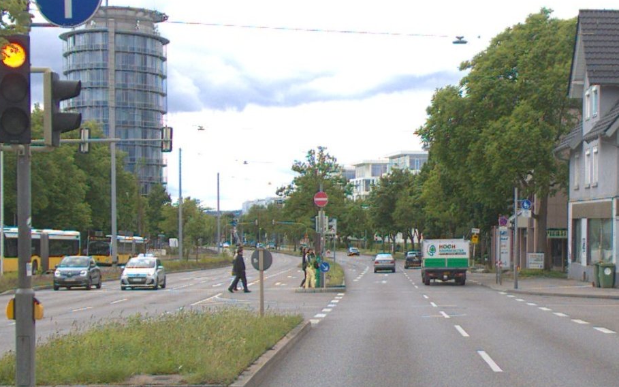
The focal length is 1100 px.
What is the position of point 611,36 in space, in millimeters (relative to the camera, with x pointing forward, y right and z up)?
(49075, 13596, 6779)

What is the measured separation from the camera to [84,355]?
1296cm

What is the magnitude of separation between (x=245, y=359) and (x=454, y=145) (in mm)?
50712

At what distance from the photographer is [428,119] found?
6569 cm

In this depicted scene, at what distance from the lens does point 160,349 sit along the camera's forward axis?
44.3 feet

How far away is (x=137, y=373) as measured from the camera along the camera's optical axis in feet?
40.7

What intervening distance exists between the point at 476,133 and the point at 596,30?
13703 millimetres

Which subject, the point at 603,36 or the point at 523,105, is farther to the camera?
the point at 523,105

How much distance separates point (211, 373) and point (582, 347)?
28.0ft

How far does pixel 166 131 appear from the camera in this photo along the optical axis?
1758 inches

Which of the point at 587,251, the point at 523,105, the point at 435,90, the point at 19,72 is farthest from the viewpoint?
the point at 435,90

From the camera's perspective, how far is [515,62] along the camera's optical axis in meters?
63.2

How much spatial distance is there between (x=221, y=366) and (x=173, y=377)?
1.78 ft

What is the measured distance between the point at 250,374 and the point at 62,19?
466 centimetres

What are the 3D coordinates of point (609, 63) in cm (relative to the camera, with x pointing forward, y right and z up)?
(4810, 1326, 554)

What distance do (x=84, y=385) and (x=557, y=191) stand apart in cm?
5255

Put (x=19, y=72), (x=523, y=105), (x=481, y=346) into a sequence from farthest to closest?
(x=523, y=105)
(x=481, y=346)
(x=19, y=72)

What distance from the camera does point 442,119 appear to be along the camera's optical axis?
63.9 metres

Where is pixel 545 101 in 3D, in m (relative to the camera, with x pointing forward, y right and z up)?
(60.59, 13.10, 4.92)

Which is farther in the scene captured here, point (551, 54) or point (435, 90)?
point (435, 90)

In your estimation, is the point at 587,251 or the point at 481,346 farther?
the point at 587,251

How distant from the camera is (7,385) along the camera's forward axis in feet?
38.5

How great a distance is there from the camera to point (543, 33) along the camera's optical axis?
6293 centimetres
